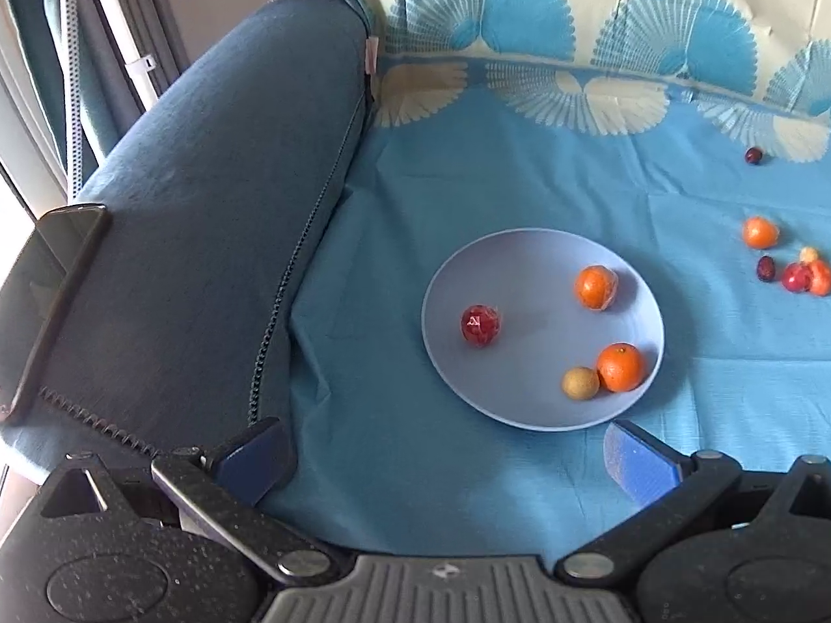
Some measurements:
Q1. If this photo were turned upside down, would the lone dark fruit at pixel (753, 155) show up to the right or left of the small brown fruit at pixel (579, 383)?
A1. left

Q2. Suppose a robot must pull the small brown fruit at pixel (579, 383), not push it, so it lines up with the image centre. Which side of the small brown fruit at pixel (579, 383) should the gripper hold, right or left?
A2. left

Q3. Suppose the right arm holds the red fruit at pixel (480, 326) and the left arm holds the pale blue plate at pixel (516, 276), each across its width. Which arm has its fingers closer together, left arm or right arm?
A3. right arm

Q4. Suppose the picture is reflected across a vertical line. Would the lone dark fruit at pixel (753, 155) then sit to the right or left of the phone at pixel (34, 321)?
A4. left

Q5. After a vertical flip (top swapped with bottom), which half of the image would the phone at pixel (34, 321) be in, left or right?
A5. left

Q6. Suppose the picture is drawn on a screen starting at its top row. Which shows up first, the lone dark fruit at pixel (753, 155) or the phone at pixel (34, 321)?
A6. the lone dark fruit

